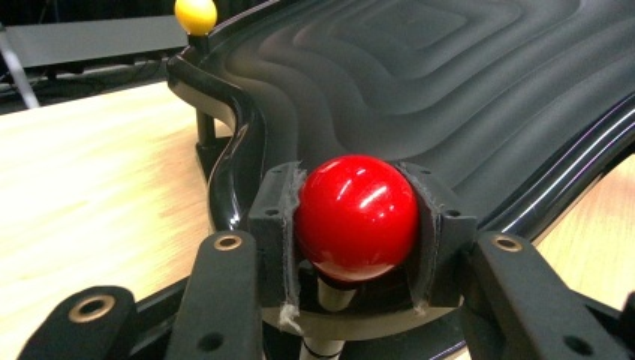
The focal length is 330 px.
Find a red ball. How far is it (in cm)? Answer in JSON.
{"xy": [355, 213], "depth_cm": 7.9}
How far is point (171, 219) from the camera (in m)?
0.261
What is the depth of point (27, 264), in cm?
21.5
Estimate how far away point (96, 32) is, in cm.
140.3
